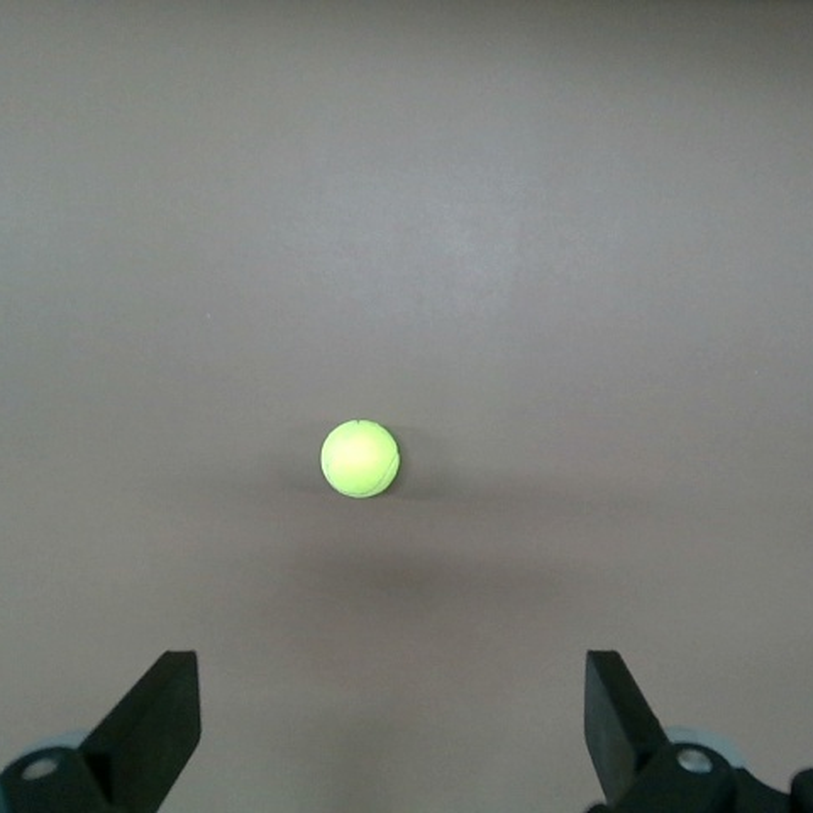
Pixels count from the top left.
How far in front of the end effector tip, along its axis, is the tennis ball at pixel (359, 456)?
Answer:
approximately 37.5 centimeters
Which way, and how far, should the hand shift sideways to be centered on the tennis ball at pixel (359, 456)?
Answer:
5.2 centimeters left
